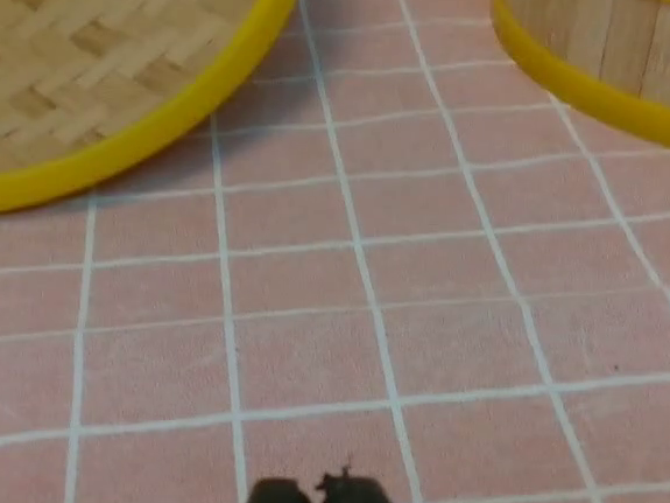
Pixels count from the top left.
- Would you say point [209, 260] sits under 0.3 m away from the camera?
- No.
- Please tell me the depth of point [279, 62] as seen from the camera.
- The camera is 0.464 m from point [279, 62].
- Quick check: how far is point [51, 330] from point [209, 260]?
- Somewhere around 0.059 m.
